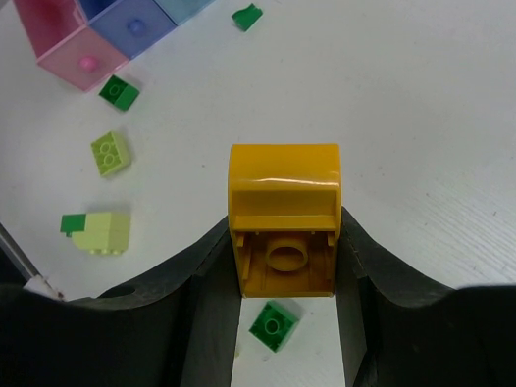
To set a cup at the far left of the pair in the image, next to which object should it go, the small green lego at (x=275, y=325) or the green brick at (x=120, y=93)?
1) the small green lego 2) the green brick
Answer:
2)
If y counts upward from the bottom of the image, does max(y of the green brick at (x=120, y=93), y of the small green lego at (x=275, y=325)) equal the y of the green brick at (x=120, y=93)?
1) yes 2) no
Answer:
1)
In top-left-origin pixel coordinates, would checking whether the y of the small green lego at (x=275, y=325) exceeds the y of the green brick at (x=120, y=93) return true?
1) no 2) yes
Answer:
2)
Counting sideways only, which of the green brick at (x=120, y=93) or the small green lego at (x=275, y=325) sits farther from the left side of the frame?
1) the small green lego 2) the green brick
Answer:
1)
